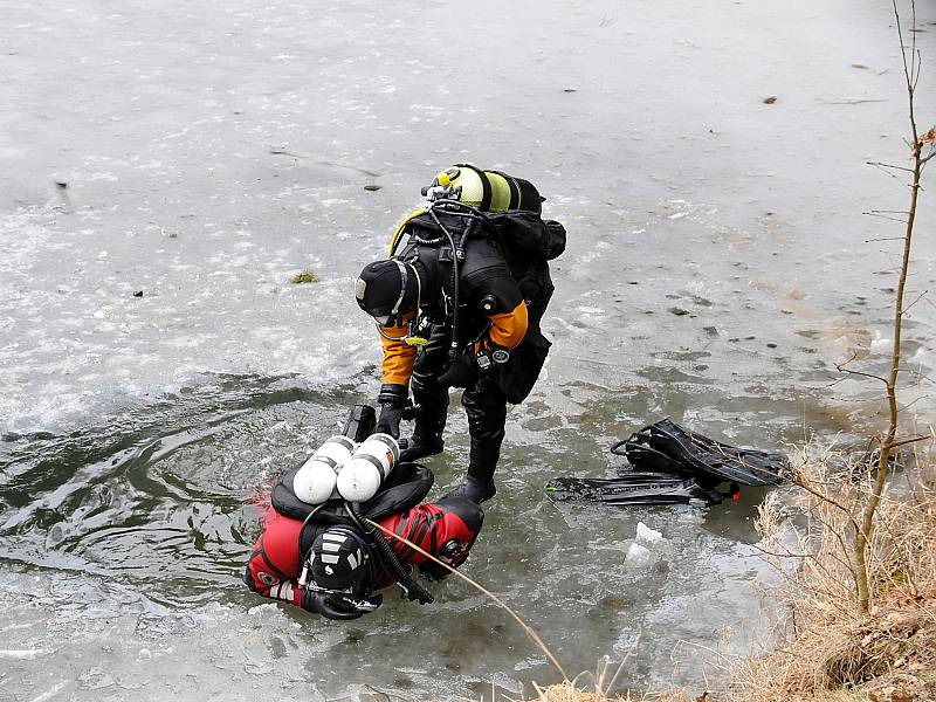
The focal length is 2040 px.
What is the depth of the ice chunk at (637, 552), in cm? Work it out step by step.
Endpoints: (625, 554), (650, 554)
Real size ≈ 10.2 cm
Size in the image = 650 − 625 = 25 px
Depth = focal length × real size ÷ size in the image = 2040 × 10.2 ÷ 25 = 832.3 cm
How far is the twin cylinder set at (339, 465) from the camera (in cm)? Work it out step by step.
Endpoints: (297, 471), (393, 467)
Real size ≈ 35.8 cm
Size in the image = √((393 − 297)² + (471 − 467)²) = 96 px
Depth = focal length × real size ÷ size in the image = 2040 × 35.8 ÷ 96 = 760.8 cm
